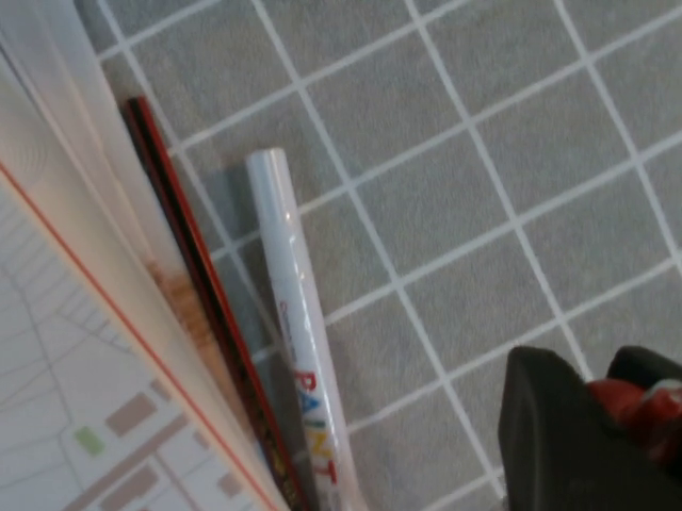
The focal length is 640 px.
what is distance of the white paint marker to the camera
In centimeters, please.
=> 21.9 cm
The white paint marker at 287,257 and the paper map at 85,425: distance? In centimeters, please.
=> 8.1 cm
